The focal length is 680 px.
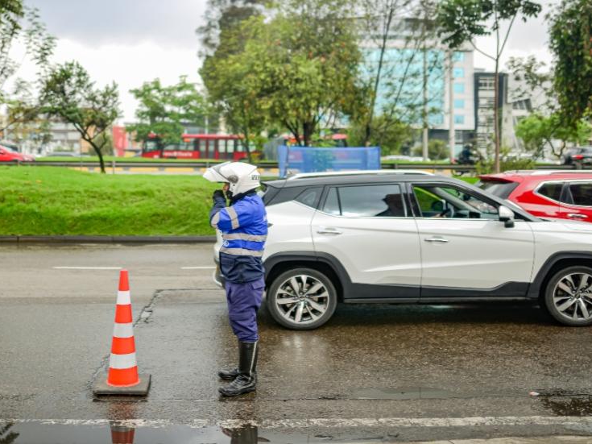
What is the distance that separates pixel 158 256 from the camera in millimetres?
13331

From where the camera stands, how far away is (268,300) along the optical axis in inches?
284

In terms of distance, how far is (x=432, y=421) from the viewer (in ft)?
15.5

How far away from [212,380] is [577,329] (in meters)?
4.08

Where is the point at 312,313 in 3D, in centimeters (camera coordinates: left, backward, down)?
(-18, -724, 96)

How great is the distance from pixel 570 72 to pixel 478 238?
54.9 ft

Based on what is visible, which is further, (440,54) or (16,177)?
(440,54)

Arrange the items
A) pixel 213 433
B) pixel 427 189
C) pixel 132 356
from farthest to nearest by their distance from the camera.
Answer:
pixel 427 189
pixel 132 356
pixel 213 433

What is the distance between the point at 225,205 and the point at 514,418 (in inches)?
101

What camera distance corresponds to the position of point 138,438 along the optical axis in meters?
4.37

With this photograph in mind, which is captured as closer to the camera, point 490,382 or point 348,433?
point 348,433

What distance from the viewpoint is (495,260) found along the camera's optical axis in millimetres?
7273

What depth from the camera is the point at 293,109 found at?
28476 mm

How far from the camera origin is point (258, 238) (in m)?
5.24

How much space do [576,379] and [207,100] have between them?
47293 mm

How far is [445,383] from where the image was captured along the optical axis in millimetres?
5565

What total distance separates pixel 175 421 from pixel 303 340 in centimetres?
238

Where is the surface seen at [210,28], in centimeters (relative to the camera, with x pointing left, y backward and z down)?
(680, -5434, -1539)

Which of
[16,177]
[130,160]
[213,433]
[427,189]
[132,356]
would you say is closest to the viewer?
[213,433]

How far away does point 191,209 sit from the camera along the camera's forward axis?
17279 mm

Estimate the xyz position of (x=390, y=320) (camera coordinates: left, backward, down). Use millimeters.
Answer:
(-1072, -7828, 1119)

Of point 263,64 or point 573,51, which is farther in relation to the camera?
point 263,64

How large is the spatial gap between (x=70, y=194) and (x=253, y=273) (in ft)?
44.5
